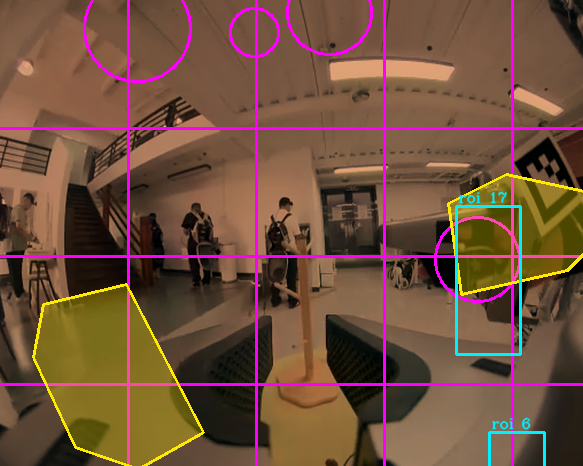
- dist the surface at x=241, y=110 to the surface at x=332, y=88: 1.28 meters
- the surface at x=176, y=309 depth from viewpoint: 1.80 meters
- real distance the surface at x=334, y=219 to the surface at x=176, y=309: 4.48 meters
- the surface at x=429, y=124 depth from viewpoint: 2.22 meters
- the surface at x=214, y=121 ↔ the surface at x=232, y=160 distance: 1.66 meters
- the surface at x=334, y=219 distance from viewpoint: 5.10 meters
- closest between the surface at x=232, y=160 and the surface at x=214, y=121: The surface at x=214, y=121
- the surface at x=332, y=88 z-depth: 1.77 meters
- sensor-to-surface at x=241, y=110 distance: 2.12 meters
